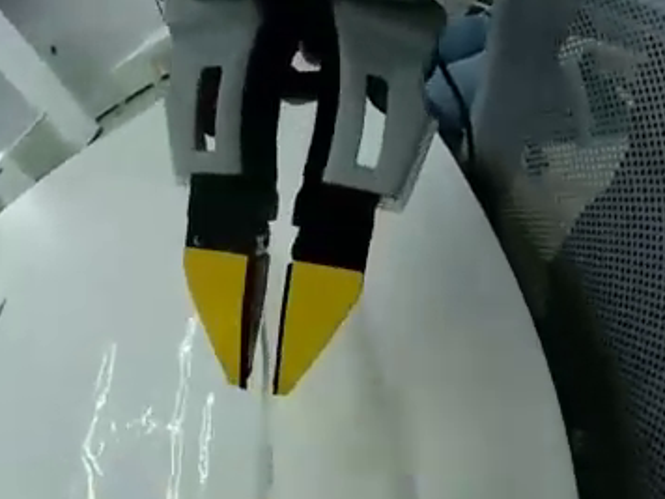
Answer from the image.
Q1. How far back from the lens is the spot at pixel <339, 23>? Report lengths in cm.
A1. 10.7 centimetres, roughly.

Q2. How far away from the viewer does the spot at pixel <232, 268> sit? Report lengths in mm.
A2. That's 121 millimetres.

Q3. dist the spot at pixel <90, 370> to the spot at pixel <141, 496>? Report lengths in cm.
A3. Just about 13.1 centimetres.

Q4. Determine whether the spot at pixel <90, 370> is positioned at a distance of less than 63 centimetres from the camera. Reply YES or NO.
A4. YES

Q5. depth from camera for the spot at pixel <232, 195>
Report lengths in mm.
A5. About 120 millimetres from the camera.

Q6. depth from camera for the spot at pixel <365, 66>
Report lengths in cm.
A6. Maybe 11.0 centimetres.

